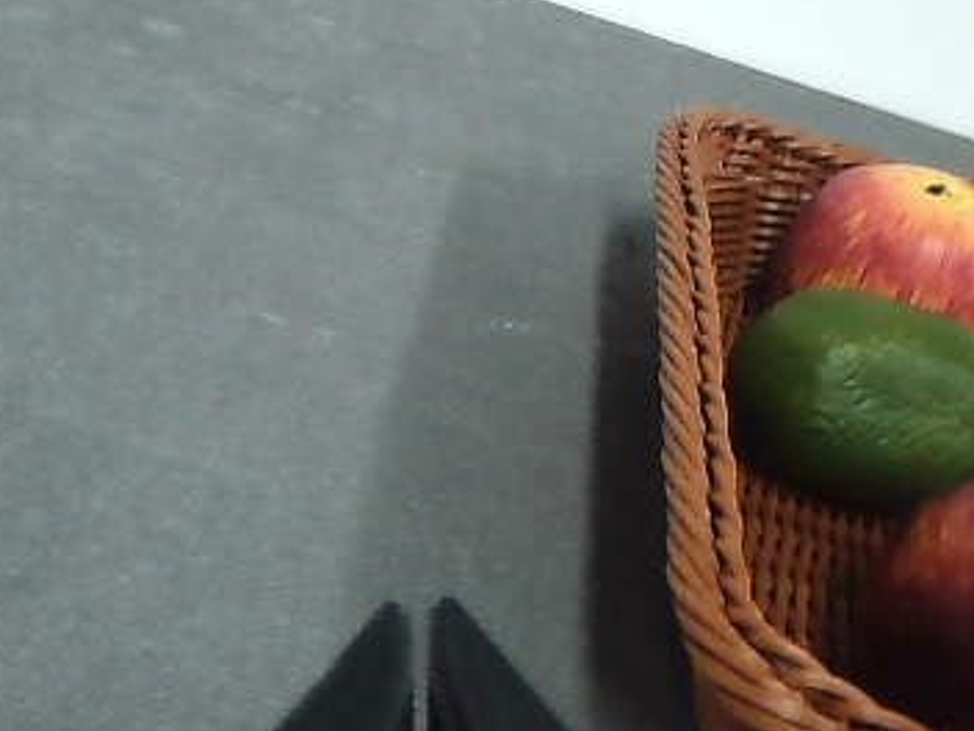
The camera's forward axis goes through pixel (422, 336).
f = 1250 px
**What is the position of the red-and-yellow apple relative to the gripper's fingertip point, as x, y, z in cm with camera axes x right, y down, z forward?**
(14.0, -5.8, 24.9)

